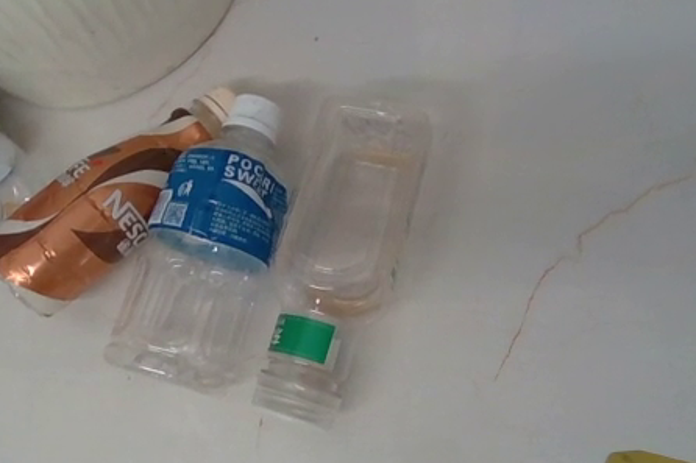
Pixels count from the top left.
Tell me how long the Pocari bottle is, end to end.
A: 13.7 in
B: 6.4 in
B
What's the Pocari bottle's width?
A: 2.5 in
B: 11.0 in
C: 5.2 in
A
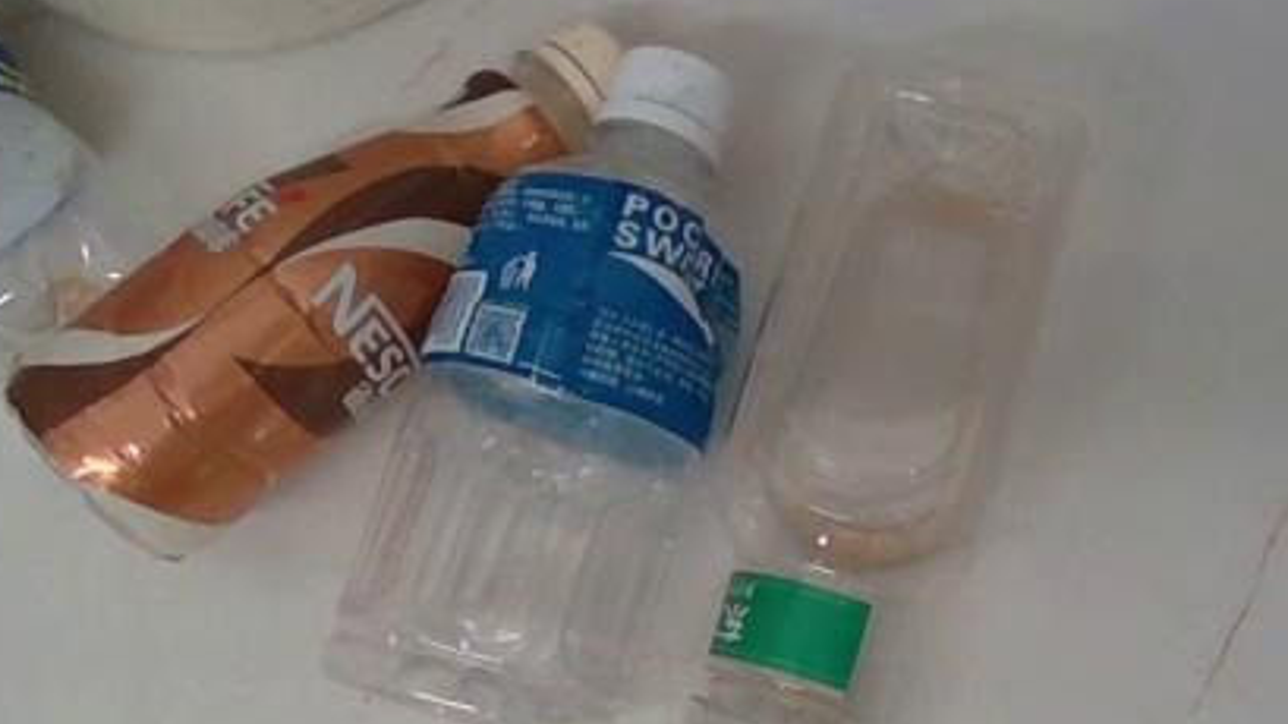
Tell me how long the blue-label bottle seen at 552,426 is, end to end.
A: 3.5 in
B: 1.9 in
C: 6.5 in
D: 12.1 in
C
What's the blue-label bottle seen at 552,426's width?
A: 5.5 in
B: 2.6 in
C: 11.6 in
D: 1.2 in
B
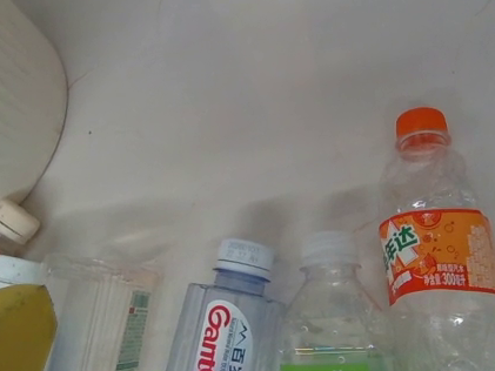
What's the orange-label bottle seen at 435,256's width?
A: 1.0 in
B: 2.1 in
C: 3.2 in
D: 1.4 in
B
